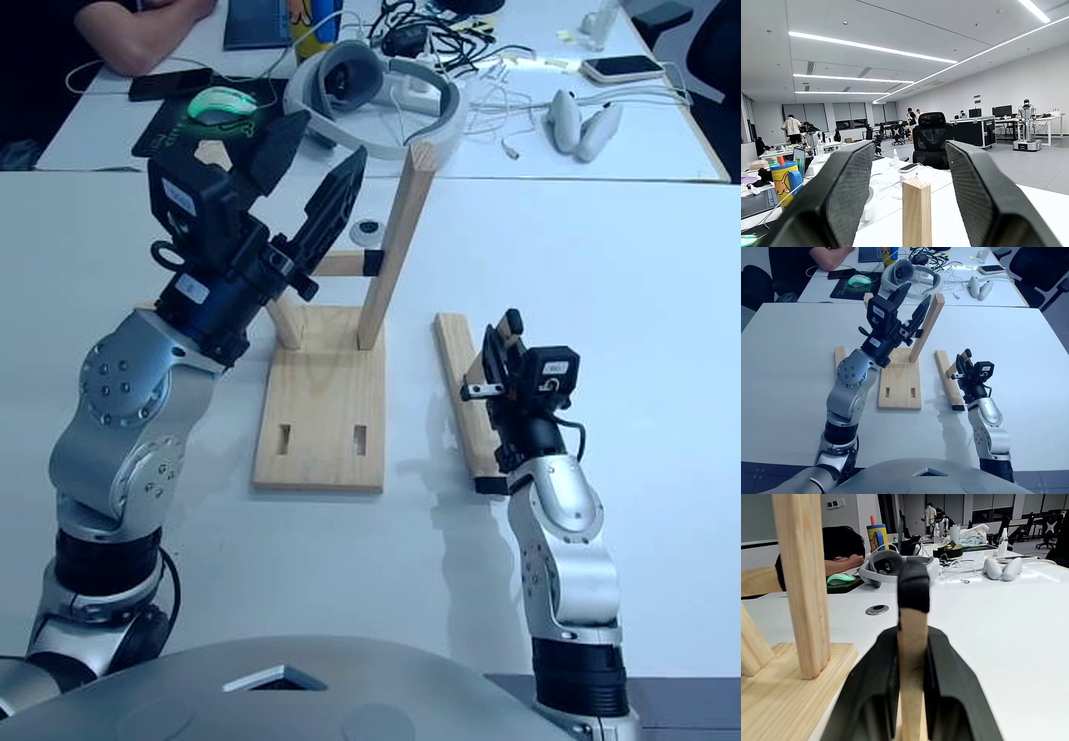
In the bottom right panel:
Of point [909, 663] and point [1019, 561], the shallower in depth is point [909, 663].
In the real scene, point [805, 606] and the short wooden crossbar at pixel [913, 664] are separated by 12.2 cm, point to point.
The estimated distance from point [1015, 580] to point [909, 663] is 47.0 cm.
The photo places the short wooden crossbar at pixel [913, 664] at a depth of 7.1 cm.
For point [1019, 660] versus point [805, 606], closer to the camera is point [805, 606].
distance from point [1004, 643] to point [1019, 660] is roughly 3.3 cm
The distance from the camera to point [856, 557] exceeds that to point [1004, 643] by 83.4 cm.
